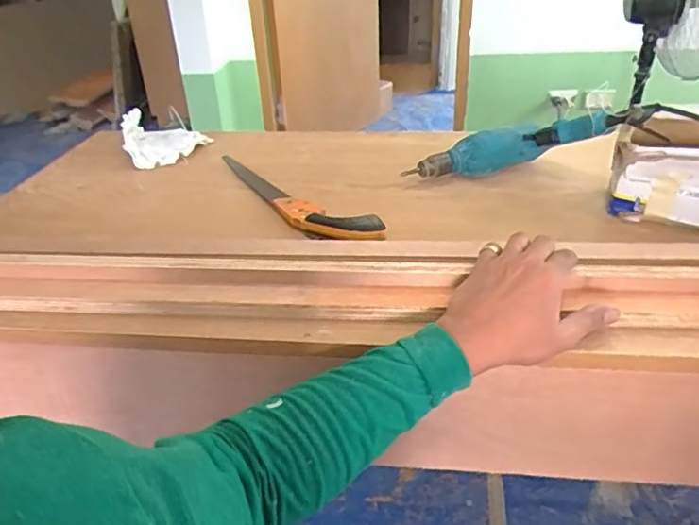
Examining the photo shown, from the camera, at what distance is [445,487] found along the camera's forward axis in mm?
1085

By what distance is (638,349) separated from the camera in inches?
19.38

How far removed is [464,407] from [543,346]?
116 millimetres

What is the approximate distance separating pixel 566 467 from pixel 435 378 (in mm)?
227

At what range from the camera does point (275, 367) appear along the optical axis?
53.2cm

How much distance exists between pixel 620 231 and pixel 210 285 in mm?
509

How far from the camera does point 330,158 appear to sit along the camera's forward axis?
0.95 metres

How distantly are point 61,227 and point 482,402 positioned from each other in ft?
1.81

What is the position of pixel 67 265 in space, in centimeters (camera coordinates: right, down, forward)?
(-29.9, 0.4, 57.8)

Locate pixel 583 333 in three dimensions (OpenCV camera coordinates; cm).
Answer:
(20.4, 6.2, 47.8)

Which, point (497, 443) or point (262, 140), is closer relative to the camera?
point (497, 443)

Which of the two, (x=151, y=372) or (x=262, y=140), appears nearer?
(x=151, y=372)

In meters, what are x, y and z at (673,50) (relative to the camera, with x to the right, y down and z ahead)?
(0.994, -0.649, 1.673)

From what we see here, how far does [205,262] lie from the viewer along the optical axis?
0.58m

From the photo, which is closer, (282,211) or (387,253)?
(387,253)

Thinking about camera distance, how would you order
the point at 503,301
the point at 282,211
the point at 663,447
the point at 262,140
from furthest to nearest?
the point at 262,140 > the point at 282,211 > the point at 663,447 > the point at 503,301

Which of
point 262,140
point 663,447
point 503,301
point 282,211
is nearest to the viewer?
point 503,301

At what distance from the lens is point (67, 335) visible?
1.776 ft

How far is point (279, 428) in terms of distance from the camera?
1.405 ft

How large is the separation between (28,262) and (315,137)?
0.54 m

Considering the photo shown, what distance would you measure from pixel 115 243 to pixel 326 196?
0.953 ft

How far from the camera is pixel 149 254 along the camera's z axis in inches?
23.57

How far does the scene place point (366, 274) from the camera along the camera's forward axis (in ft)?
1.81
